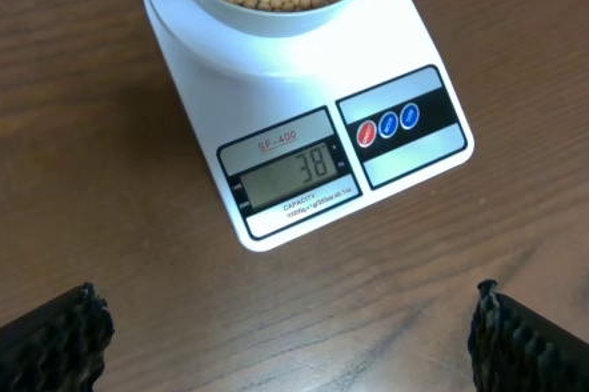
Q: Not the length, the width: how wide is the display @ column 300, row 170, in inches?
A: Roughly 0.8 in.
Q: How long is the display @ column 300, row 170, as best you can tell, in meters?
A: It's 0.051 m long.
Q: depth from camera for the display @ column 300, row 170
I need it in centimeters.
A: I'd estimate 24.2 cm.
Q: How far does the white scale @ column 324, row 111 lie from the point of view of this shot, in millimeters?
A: I'd estimate 246 mm.
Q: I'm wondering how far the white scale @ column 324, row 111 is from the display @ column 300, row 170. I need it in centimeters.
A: My estimate is 3.6 cm.
